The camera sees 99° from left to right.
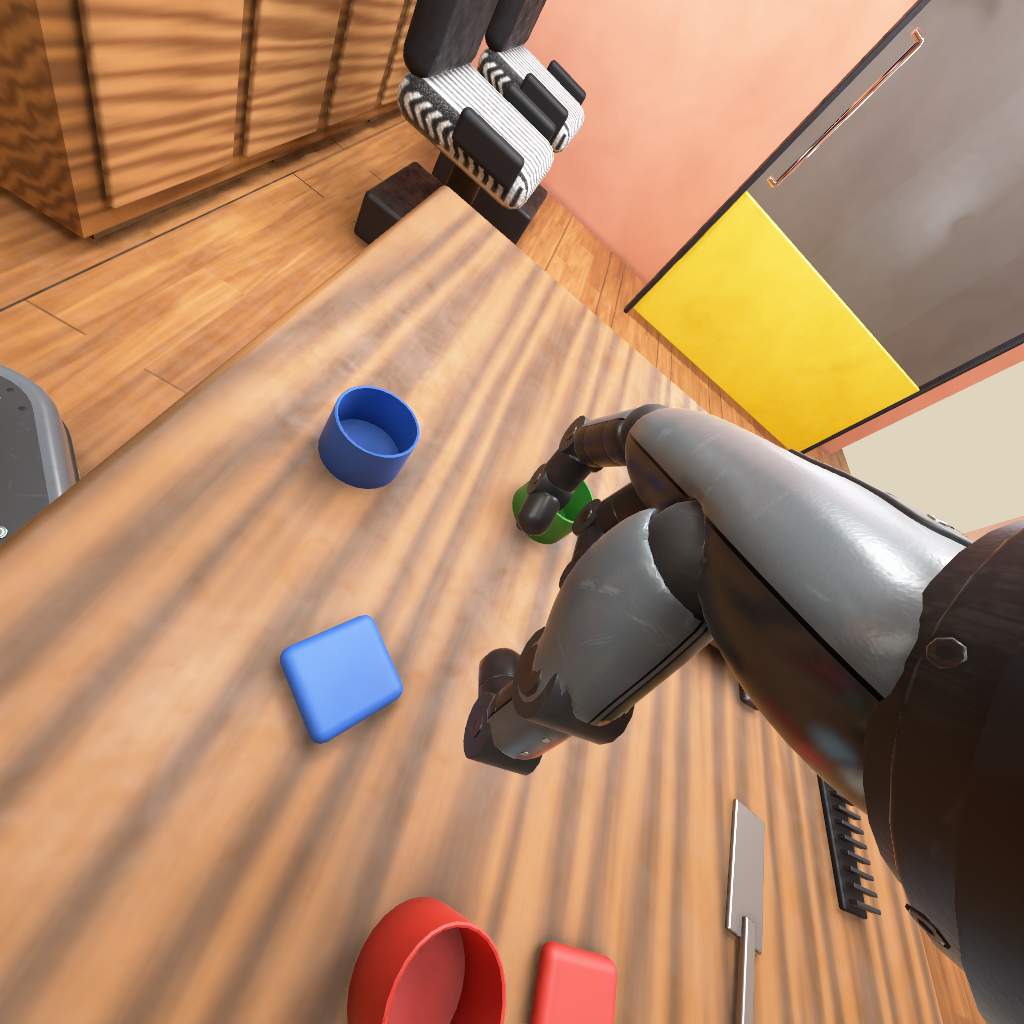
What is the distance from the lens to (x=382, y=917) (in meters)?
0.285

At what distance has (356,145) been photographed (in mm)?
1996

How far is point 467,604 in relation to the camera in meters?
0.419

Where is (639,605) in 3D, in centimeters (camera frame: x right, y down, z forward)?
(2.5, 1.8, 8.3)

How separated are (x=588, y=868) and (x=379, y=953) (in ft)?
0.625

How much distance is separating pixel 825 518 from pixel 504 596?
1.301ft

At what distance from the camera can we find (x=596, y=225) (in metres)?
3.117

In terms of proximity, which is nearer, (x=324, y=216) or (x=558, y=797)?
(x=558, y=797)

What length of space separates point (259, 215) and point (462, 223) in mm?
1231

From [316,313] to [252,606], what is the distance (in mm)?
323

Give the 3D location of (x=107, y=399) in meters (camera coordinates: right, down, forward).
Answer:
(-0.935, -0.260, 1.003)

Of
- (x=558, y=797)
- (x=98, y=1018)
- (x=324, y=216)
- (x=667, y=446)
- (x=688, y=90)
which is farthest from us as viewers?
(x=688, y=90)

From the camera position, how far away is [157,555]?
30.2cm

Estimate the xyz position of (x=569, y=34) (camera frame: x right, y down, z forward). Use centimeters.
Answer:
(32.5, -270.1, 245.4)

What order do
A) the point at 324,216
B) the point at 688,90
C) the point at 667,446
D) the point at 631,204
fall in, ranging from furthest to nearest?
the point at 631,204 > the point at 688,90 > the point at 324,216 > the point at 667,446

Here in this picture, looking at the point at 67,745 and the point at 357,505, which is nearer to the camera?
the point at 67,745

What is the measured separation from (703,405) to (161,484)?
3115 mm

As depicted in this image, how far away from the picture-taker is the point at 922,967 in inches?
21.86

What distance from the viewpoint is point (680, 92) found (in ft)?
8.255

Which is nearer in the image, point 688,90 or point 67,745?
point 67,745

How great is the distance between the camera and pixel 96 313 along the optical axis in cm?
107.0

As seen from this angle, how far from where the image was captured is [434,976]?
284 millimetres

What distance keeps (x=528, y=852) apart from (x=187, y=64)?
66.72 inches
